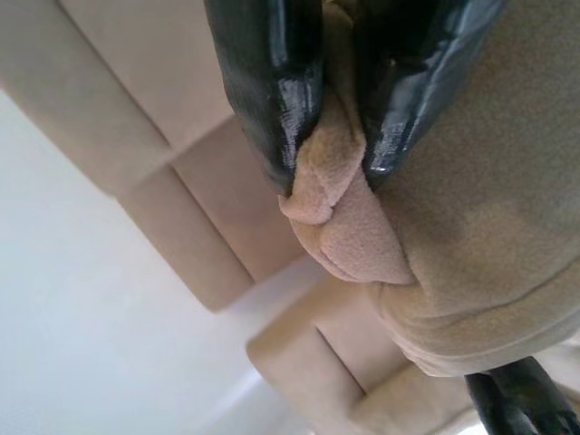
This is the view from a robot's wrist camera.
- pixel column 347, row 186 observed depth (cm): 7.4
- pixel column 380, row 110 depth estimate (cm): 6.5
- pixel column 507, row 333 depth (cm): 12.1
